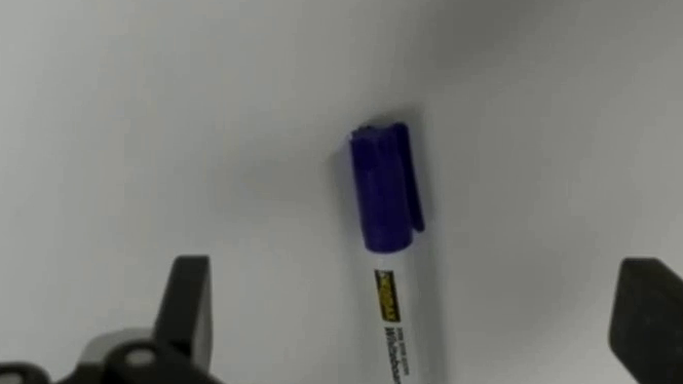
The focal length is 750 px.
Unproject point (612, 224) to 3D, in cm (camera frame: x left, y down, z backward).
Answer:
(-8.8, 1.1, -25.5)

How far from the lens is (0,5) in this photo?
0.687ft

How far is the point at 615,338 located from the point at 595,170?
3.57 inches

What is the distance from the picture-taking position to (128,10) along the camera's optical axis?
8.40 inches

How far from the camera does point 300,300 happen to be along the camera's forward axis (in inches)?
10.11

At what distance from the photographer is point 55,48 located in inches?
8.49

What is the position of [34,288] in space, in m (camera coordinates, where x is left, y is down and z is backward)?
(0.104, 0.033, -0.247)

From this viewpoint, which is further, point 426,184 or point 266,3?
point 426,184

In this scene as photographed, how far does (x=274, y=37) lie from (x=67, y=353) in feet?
0.44

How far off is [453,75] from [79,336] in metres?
0.15

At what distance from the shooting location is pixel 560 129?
24.0 cm

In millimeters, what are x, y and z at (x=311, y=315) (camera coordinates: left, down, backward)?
(11, 43, -260)

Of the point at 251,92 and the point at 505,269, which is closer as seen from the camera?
the point at 251,92

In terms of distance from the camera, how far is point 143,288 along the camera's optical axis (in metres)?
0.25

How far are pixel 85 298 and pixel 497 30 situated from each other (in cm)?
15.8

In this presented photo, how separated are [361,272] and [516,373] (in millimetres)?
71

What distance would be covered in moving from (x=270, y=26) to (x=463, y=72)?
59 millimetres

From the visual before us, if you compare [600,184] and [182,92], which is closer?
[182,92]

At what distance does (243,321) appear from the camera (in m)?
0.26

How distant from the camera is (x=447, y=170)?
242mm

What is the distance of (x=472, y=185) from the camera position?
0.24 meters
